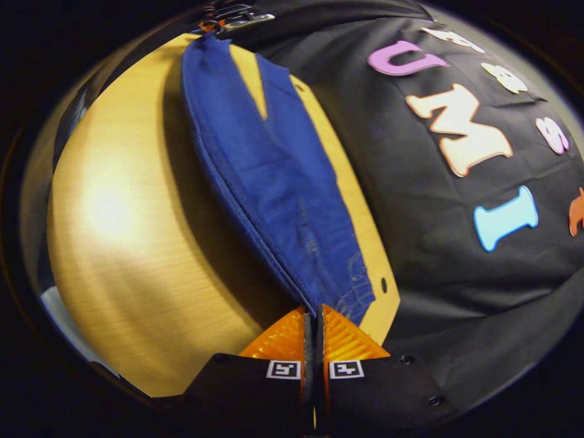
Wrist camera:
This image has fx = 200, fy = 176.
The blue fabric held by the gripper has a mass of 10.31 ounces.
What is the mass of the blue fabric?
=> 10.31 ounces
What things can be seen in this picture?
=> There is a blue piece of fabric clothing, a wooden surface, a black cloth with colourful letters, and a gripper with orange fingers.
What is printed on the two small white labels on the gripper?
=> black square-shaped marker patterns
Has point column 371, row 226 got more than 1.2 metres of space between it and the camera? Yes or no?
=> no
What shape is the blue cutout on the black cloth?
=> It is shaped like a capital letter I.
